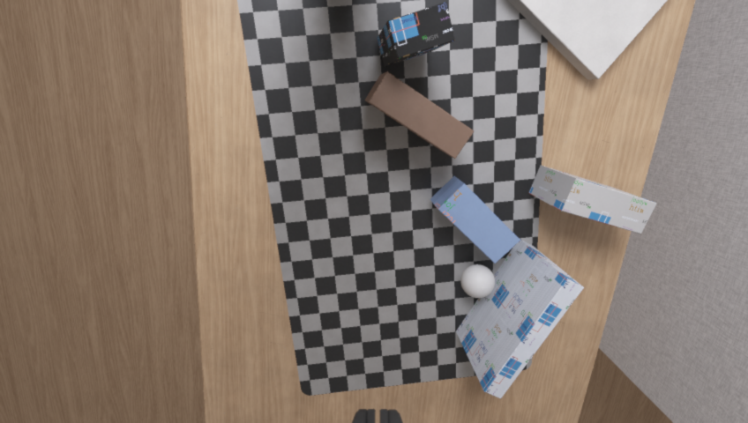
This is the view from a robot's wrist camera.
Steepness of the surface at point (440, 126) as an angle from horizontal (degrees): 0
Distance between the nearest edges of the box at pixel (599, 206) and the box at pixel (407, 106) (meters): 0.12
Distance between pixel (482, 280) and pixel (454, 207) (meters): 0.11
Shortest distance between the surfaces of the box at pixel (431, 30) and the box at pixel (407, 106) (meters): 0.01
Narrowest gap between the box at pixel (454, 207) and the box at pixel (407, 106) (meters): 0.04
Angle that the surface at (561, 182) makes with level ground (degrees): 90
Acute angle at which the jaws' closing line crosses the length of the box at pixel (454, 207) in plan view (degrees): 44
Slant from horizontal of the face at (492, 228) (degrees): 0
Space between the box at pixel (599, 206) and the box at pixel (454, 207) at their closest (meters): 0.05
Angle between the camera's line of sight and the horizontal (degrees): 73
